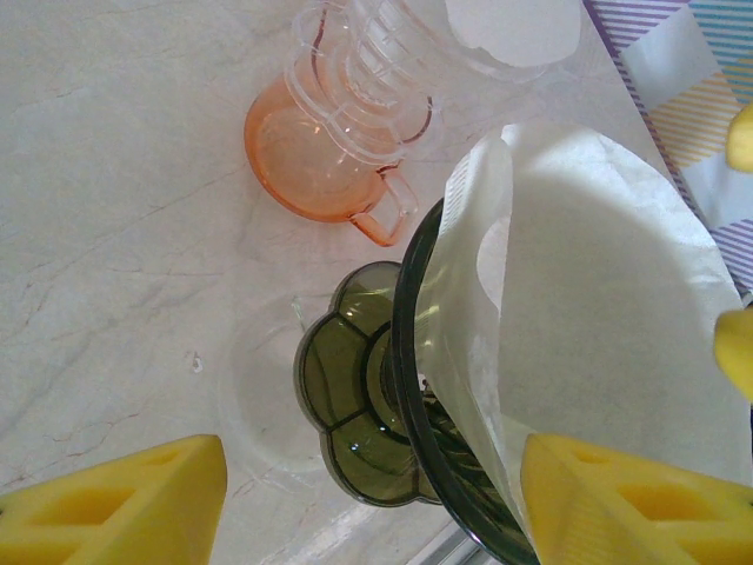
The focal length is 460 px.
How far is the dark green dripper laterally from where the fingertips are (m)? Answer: 0.006 metres left
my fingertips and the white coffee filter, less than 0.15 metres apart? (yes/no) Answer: yes
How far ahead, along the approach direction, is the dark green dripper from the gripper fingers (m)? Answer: approximately 0.063 metres
